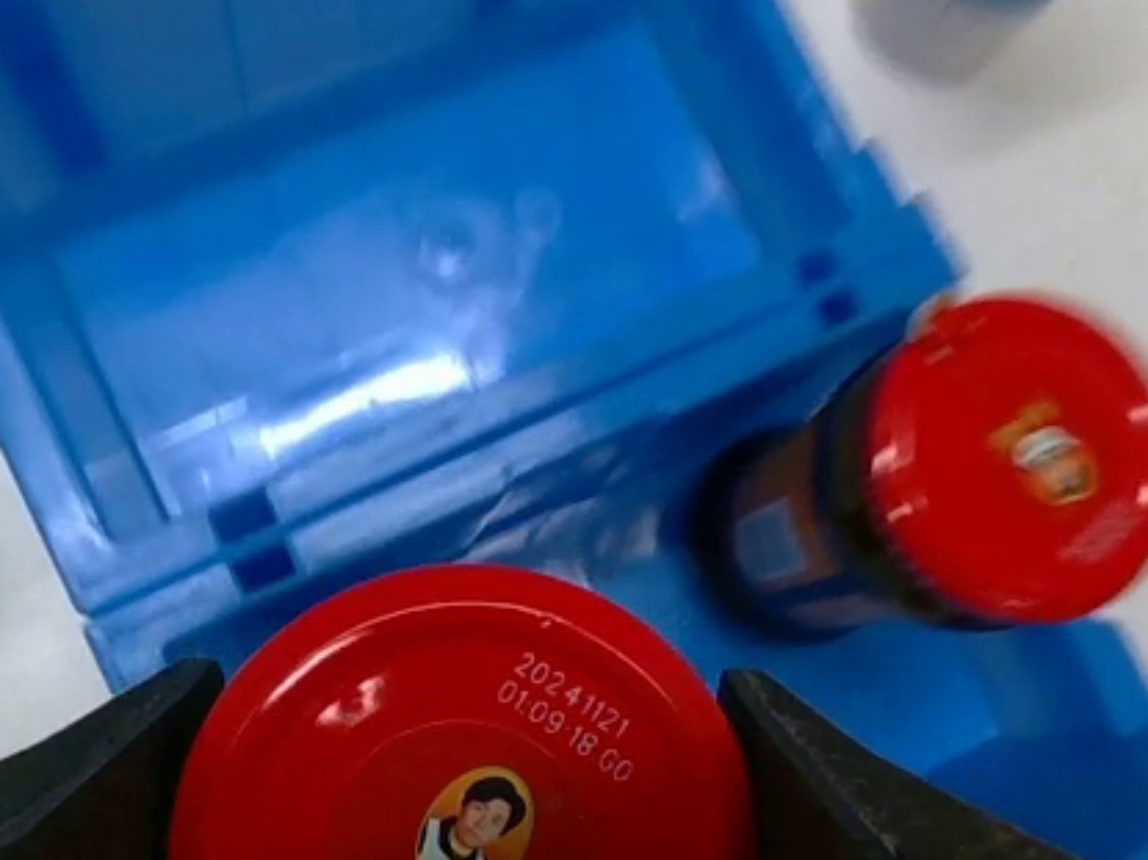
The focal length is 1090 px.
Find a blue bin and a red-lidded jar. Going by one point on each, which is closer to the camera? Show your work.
Blue bin: at (358, 233), depth ≈ 33.7 cm
Red-lidded jar: at (463, 836), depth ≈ 12.0 cm
Depths: 12.0 < 33.7
Answer: red-lidded jar
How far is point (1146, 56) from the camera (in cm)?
38.4
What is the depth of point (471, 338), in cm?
33.8
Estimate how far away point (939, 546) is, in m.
0.206
